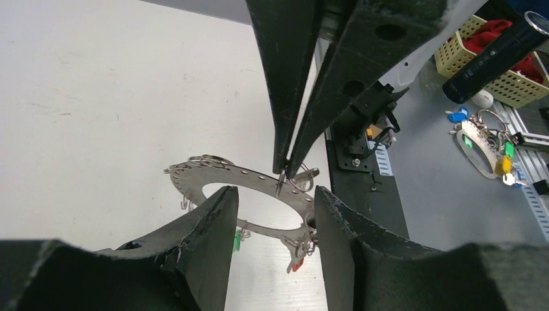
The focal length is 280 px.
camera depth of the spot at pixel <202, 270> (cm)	8.2
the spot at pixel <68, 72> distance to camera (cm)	43.7
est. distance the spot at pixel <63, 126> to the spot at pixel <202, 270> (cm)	42.8
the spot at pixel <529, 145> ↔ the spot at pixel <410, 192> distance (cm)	40.5
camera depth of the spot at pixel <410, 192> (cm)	51.2
